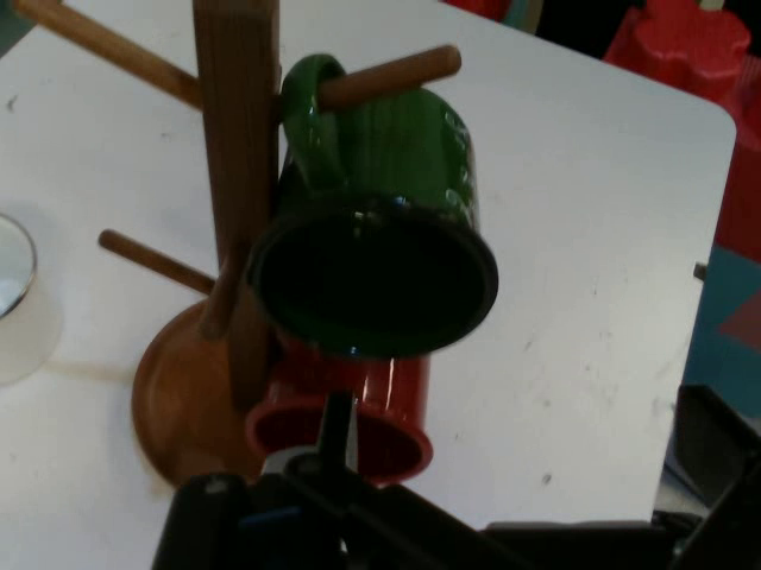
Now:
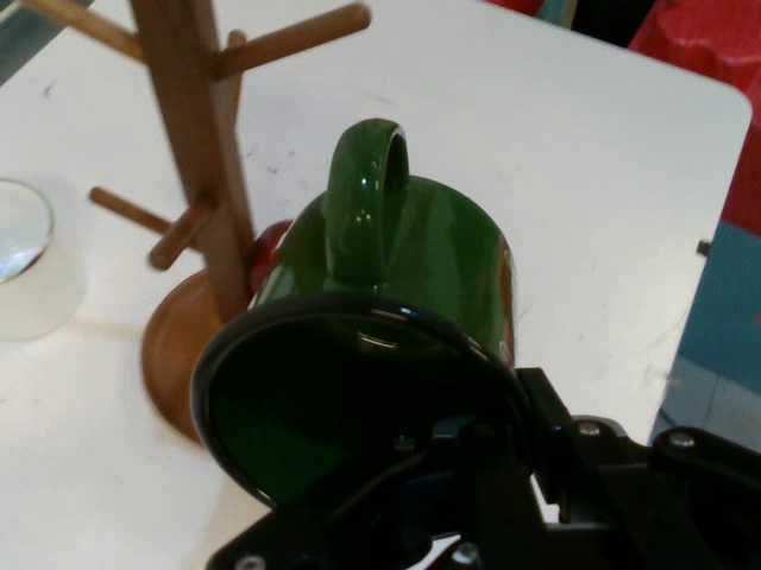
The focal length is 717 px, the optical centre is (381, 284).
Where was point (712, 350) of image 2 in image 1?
hidden
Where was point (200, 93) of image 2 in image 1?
[259, 142]
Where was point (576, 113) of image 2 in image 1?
[566, 133]
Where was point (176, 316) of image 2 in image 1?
[170, 356]
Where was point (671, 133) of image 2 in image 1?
[660, 155]
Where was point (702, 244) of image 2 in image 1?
[698, 267]
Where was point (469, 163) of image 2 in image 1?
hidden
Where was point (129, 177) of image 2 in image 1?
[105, 201]
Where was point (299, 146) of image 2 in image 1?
hidden
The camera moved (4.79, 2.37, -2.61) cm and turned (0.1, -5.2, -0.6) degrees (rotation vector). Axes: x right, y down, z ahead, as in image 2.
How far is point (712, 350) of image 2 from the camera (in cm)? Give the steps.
In image 1: hidden, so can't triangulate
Depth ≈ 111.1 cm
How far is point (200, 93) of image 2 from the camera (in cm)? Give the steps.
In image 1: (259, 142)
Lens distortion: small
Without the rotation = (259, 142) rotated by (-0.1, 5.2, 0.6) degrees = (327, 144)
Shift in x = 327 − 200 = 127 px
Pixels from centre = 327 − 381 = -54 px
Depth = (focal length × move right − pixels from centre × move ahead) ÷ shift = (717 × 4.79 − (-54) × (-2.61)) ÷ 127 = (3434.43 − 140.94) ÷ 127 = 3293.49 ÷ 127 = 25.9 cm
